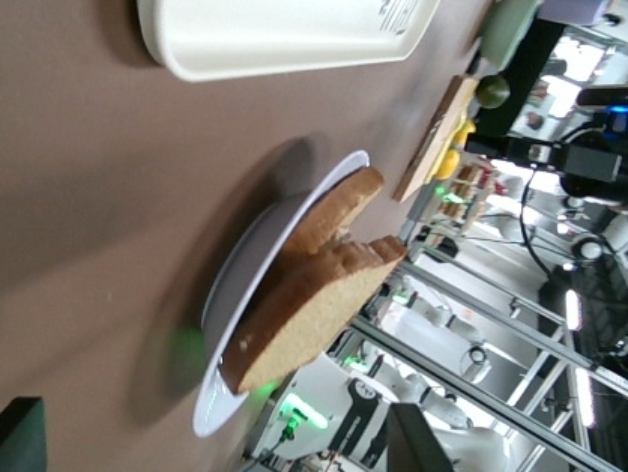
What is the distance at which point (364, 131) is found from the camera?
0.535 metres

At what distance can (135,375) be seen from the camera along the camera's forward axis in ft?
1.027

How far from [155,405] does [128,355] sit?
98mm

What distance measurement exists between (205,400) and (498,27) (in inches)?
32.76

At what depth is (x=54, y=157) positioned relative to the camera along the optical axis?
160 millimetres

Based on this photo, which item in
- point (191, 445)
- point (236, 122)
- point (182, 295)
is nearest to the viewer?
point (236, 122)

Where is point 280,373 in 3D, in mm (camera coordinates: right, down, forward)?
(-23, 91, 389)

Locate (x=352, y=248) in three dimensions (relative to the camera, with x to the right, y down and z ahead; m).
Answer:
(0.022, 0.007, 0.349)

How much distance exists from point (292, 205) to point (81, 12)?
20.2 centimetres

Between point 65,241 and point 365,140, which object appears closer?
point 65,241

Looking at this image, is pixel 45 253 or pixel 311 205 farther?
pixel 311 205

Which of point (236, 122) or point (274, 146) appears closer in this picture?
point (236, 122)

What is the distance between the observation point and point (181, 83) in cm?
20.3

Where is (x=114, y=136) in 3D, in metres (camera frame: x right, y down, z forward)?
(-0.064, -0.032, 0.182)

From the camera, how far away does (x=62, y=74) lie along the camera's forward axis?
0.477 feet

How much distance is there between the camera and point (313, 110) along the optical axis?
0.361 m

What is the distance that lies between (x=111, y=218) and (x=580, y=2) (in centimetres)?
122.2

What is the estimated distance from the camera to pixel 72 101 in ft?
0.509

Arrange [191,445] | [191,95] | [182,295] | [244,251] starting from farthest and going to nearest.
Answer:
[191,445], [244,251], [182,295], [191,95]

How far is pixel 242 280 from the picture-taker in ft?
1.030

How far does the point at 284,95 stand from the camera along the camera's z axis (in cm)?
30.4

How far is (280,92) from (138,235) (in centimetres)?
11.0

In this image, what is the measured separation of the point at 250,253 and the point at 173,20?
0.175 metres
